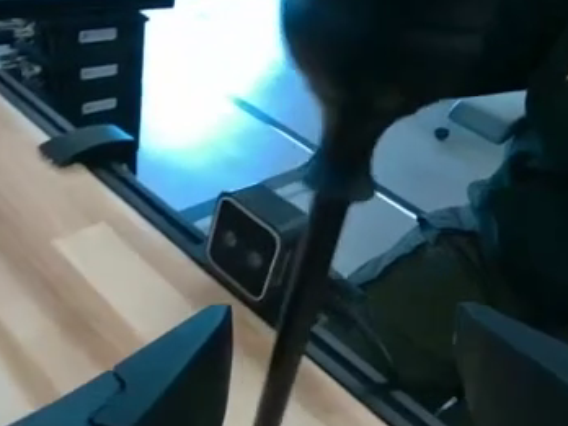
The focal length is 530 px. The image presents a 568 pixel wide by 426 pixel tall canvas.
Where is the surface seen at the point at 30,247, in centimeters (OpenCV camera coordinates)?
(-13.9, 1.9, 29.2)

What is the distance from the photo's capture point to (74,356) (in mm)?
239

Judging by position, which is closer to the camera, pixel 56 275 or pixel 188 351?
pixel 188 351

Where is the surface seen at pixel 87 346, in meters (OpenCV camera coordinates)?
(-0.091, 0.062, 0.244)

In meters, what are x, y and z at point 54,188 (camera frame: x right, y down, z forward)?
(-0.145, -0.015, 0.339)

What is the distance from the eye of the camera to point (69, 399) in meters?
0.066

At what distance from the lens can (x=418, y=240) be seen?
0.616 metres

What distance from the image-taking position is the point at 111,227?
0.317 m

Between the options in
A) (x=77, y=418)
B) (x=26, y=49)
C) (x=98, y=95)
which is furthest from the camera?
(x=98, y=95)

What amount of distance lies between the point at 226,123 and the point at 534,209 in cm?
184.7

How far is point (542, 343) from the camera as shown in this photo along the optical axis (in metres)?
0.082

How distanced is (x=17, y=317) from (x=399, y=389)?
18.6 centimetres

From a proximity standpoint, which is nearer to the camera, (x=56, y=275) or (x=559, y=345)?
(x=559, y=345)

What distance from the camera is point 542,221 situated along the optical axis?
557mm

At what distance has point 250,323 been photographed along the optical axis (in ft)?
0.898

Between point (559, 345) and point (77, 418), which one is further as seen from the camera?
point (559, 345)

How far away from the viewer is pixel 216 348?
90 millimetres

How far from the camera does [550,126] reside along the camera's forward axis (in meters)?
0.542

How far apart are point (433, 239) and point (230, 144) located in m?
1.617

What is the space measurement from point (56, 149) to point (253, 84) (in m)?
2.405

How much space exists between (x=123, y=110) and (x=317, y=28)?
26.89 inches

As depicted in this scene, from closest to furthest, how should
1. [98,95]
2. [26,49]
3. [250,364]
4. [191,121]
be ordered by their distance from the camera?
[250,364] → [26,49] → [98,95] → [191,121]

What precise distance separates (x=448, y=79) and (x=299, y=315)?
0.044 meters
